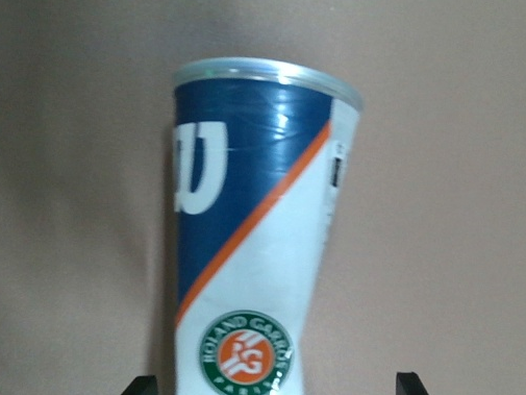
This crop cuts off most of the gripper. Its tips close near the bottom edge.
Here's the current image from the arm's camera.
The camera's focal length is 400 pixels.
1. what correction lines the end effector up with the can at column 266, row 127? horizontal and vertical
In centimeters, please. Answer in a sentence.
Go 0.2 centimetres to the left and 9.8 centimetres up.
